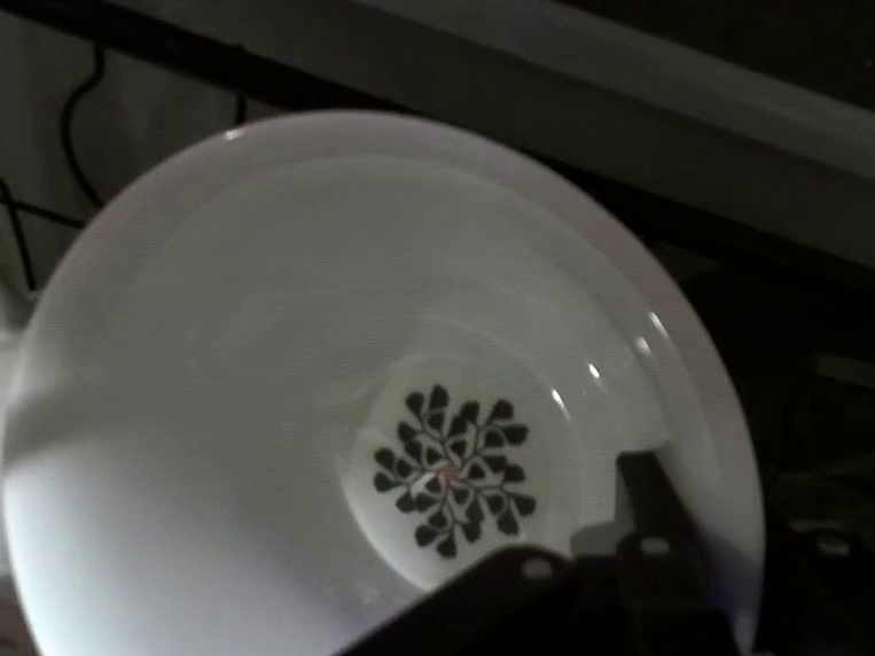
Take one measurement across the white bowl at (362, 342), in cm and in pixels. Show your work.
True size: about 13.9 cm
Opposite edges: (9, 540), (695, 317)
Size in pixels = sqrt((695 - 9)^2 + (540 - 317)^2) = 721 px
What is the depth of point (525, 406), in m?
0.191
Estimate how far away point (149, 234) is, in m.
0.154
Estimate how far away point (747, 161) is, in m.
0.215
